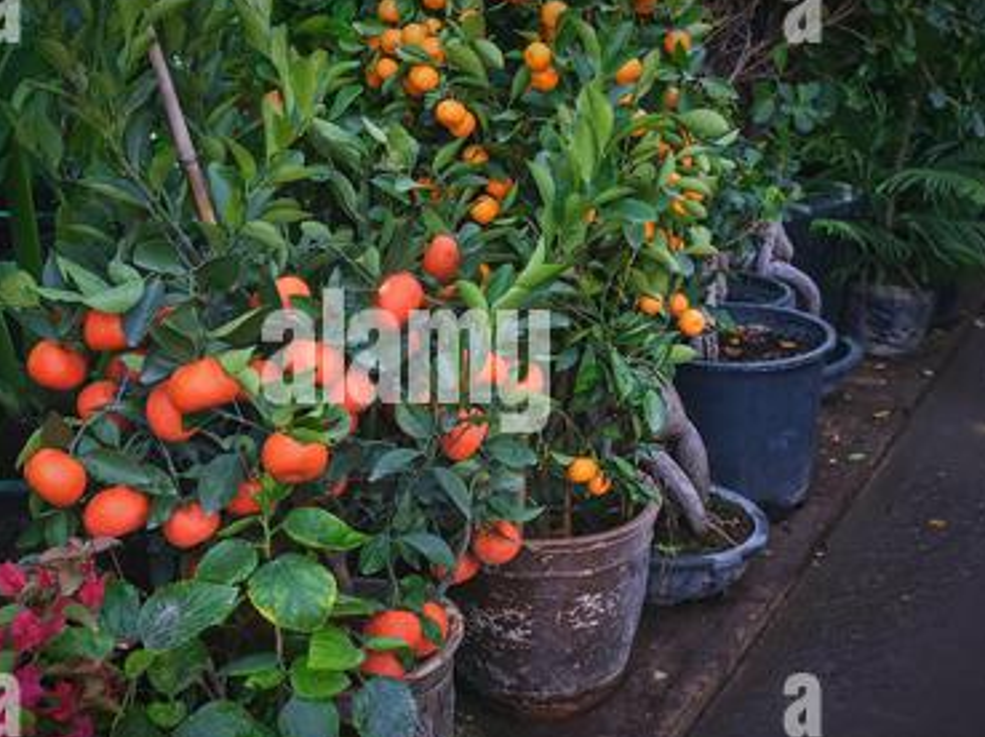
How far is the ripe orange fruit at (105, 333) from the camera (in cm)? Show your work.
Endpoints: (82, 335), (126, 335)
Actual span ≈ 5.5 cm
Span in pixels = 126 - 82 = 44 px
Focal length ≈ 1310 px
Distance = focal length × actual span / span in pixels = 1310 × 5.5 / 44 = 163.8 cm
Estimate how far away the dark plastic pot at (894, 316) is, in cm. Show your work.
Endpoints: (852, 315), (933, 315)
Actual span ≈ 27.9 cm
Span in pixels = 933 - 852 = 81 px
Distance = focal length × actual span / span in pixels = 1310 × 27.9 / 81 = 451.2 cm
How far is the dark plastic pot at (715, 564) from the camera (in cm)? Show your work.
Endpoints: (749, 499), (648, 604)
Actual span ≈ 31.4 cm
Span in pixels = √((749 - 648)² + (604 - 499)²) = 146 px
Distance = focal length × actual span / span in pixels = 1310 × 31.4 / 146 = 281.7 cm
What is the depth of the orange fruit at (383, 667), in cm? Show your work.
Endpoints: (361, 665), (405, 671)
Actual span ≈ 6.0 cm
Span in pixels = √((405 - 361)² + (671 - 665)²) = 44 px
Distance = focal length × actual span / span in pixels = 1310 × 6.0 / 44 = 178.6 cm
